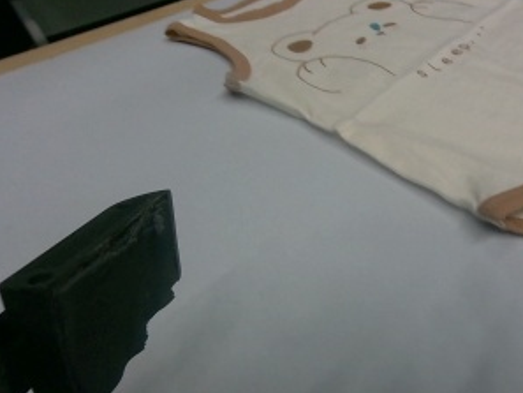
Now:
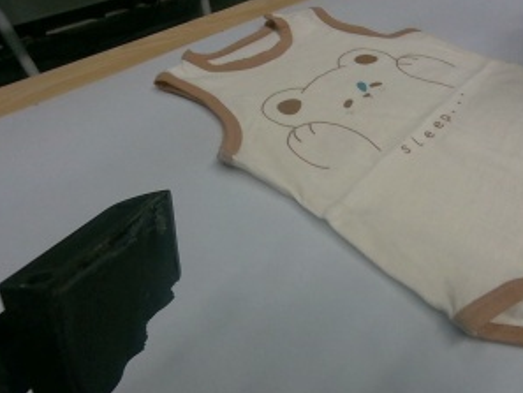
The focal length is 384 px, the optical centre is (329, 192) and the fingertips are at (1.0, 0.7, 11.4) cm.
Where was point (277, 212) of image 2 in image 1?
[285, 130]
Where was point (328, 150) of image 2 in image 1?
[339, 78]
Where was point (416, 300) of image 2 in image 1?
[435, 199]
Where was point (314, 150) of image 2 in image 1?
[325, 78]
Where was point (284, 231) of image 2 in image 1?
[292, 145]
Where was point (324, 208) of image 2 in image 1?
[335, 122]
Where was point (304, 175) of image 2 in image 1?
[314, 98]
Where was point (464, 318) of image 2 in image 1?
[489, 207]
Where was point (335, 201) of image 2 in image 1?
[346, 117]
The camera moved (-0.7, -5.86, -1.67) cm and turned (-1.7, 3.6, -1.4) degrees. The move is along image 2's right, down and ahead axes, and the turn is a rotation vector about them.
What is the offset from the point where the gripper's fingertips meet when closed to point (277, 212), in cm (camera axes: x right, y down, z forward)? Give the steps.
In image 1: (285, 130)
Lens distortion: small
Corrected for the turn = (285, 130) rotated by (1.7, -3.6, 1.4) degrees = (262, 116)
Parallax in y = 116 − 212 = -96 px
Pixels from centre = 116 − 192 = -76 px
Depth = (focal length × move down − pixels from centre × move ahead) ÷ parallax = (384 × (-5.86) − (-76) × (-1.67)) ÷ (-96) = (-2250.24 − 126.92) ÷ (-96) = -2377.16 ÷ (-96) = 24.8 cm
Right of the camera = (x − centre x) × depth ÷ focal length = (277 − 329) × 24.8 ÷ 384 = -3.4 cm
Down from the camera = (y − centre y) × depth ÷ focal length = (212 − 192) × 24.8 ÷ 384 = 1.3 cm
From the fingertips = (right, down, depth) − fingertips = (-3.4, 1.3, 24.8) − (1.0, 0.7, 11.4) = (-4.4, 0.6, 13.4) cm
Would closing now pinch that exact spot? no
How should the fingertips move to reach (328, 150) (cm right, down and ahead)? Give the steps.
In image 1: (339, 78)
Lens distortion: small
Corrected for the turn = (339, 78) rotated by (1.7, -3.6, 1.4) degrees = (318, 65)
Parallax in y = 65 − 150 = -85 px
Pixels from centre = 65 − 192 = -127 px
Depth = (focal length × move down − pixels from centre × move ahead) ÷ parallax = (384 × (-5.86) − (-127) × (-1.67)) ÷ (-85) = (-2250.24 − 212.09) ÷ (-85) = -2462.33 ÷ (-85) = 29.0 cm
Right of the camera = (x − centre x) × depth ÷ focal length = (328 − 329) × 29.0 ÷ 384 = -0.1 cm
Down from the camera = (y − centre y) × depth ÷ focal length = (150 − 192) × 29.0 ÷ 384 = -3.2 cm
From the fingertips = (right, down, depth) − fingertips = (-0.1, -3.2, 29.0) − (1.0, 0.7, 11.4) = (-1.1, -3.9, 17.6) cm
Would closing now pinch that exact spot? no
